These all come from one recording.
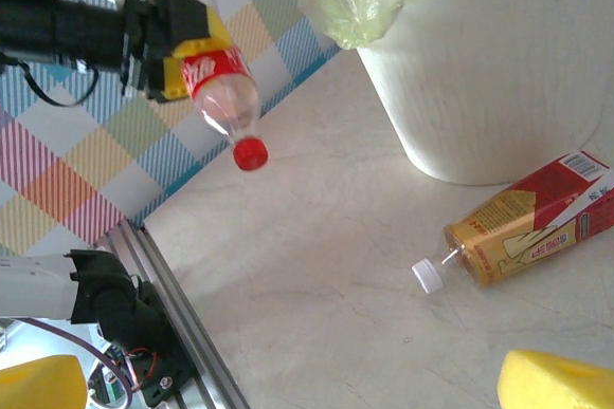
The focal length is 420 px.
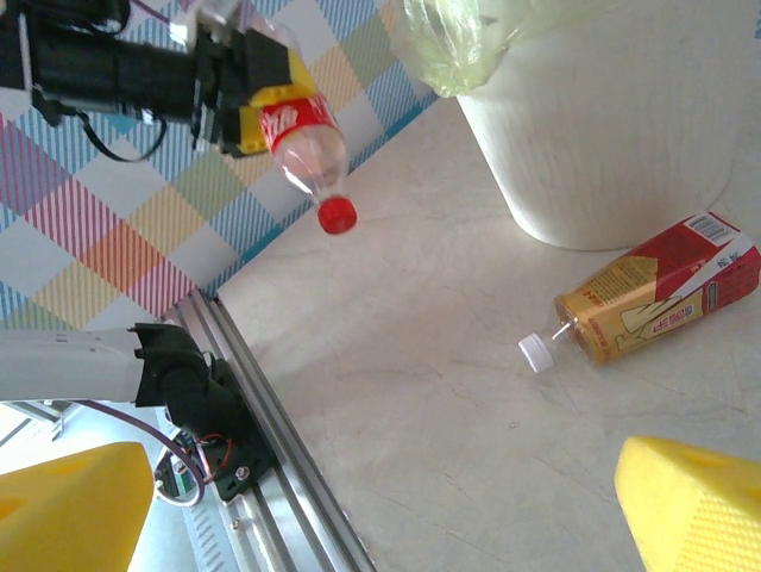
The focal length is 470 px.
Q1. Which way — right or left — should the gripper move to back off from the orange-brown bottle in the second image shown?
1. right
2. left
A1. 2.

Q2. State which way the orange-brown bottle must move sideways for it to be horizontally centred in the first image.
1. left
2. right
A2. 1.

